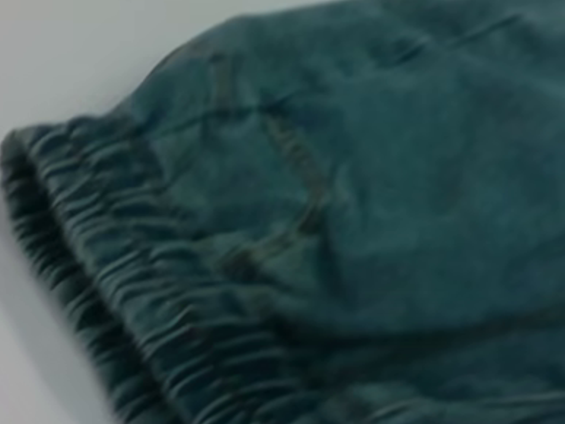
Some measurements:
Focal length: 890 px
the surface at (482, 193) distance from viewpoint (centimetres):
34
camera depth of the surface at (262, 351) (centimetres):
26
the surface at (390, 142) camera range (centimetres):
36
